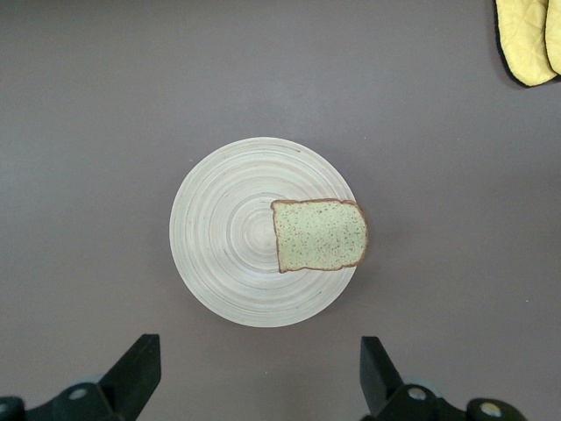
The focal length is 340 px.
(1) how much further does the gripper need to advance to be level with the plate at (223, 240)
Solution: About 0.39 metres.
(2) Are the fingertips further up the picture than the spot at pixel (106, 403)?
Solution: Yes.
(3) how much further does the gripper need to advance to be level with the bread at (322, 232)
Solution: About 0.35 metres.
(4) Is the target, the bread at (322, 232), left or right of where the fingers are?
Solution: I'm going with right.
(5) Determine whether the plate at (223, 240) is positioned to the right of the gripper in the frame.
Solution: No.
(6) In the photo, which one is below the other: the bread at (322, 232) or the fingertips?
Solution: In the photo, the fingertips are below the bread at (322, 232).
